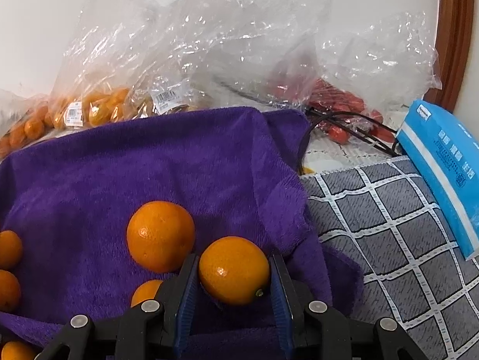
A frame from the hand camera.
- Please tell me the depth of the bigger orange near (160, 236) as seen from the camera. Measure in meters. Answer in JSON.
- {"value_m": 0.122}
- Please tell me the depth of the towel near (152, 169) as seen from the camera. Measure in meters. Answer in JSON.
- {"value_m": 0.212}
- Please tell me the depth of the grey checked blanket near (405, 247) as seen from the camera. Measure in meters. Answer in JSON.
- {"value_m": 0.143}
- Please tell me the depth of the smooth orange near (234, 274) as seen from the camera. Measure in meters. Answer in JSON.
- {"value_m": 0.100}
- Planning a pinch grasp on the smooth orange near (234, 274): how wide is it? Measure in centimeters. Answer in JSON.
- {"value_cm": 3.1}
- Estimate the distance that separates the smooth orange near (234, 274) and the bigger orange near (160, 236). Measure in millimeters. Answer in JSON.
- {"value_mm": 47}
